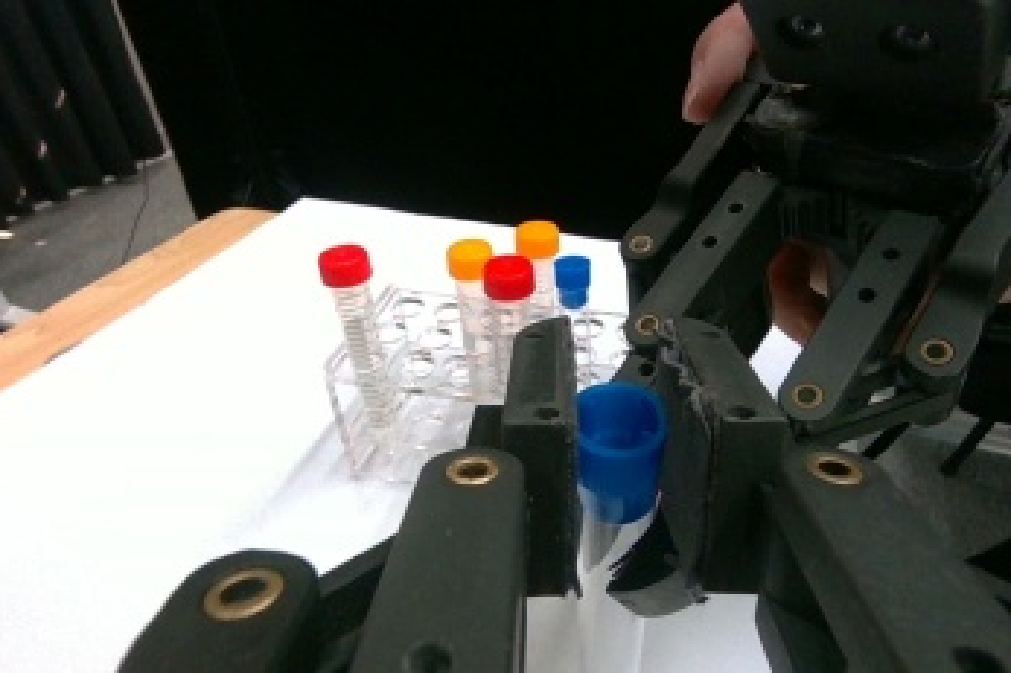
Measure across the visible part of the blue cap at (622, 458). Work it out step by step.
Real size ~ 2.0 cm
Opposite edges: (622, 383), (622, 522)
Size in the image = 522 - 383 = 139 px
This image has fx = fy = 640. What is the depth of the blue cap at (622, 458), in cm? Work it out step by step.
Depth = focal length * real size / size in the image = 640 * 2.0 / 139 = 9.2 cm
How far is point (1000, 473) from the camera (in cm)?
113.0
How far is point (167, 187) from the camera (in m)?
2.180
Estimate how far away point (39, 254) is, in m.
1.794
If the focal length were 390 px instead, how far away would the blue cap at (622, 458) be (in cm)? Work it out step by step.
Depth = focal length * real size / size in the image = 390 * 2.0 / 139 = 5.6 cm
